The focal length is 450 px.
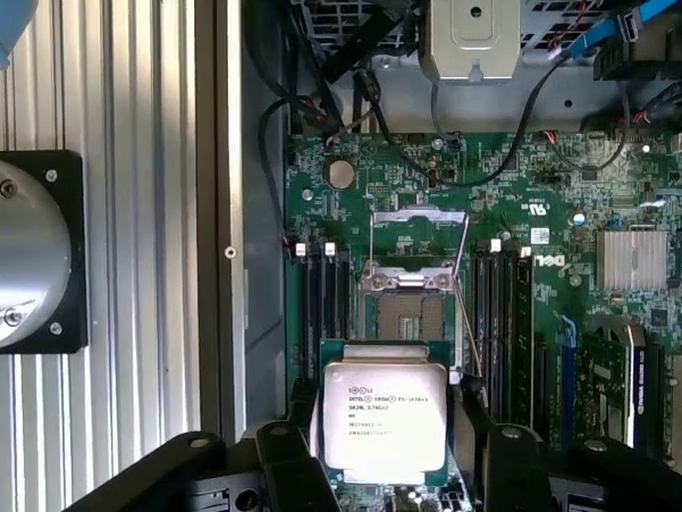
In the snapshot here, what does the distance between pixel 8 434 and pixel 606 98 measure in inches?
21.45

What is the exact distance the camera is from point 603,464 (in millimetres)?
90

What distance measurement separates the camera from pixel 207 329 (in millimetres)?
178

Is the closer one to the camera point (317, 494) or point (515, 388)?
point (317, 494)

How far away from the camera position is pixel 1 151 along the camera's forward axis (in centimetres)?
35.5

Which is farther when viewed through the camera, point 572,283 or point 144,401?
point 144,401

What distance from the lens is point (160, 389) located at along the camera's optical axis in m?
0.360

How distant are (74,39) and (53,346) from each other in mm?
244

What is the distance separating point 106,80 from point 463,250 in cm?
31.0

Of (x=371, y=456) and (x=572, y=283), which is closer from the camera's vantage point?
(x=371, y=456)

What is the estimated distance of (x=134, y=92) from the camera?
14.13 inches

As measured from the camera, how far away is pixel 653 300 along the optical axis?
1.043 feet

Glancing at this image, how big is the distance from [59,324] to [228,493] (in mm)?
326

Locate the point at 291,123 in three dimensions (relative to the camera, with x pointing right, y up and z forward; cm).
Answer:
(-3.7, 9.9, 33.6)

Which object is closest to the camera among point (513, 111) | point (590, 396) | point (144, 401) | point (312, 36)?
point (590, 396)

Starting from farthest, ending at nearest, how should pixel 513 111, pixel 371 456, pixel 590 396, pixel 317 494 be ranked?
pixel 513 111, pixel 590 396, pixel 371 456, pixel 317 494

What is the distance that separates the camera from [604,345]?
27.3 cm

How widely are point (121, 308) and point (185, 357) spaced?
2.56 inches

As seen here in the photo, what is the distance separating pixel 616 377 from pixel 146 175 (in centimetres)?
36.0

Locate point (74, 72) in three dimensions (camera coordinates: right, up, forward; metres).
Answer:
(-0.212, 0.146, 0.357)

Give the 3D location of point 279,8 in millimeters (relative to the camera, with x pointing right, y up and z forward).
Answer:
(-40, 163, 296)

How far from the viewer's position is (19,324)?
32.8 centimetres

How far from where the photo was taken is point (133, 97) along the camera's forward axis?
359mm
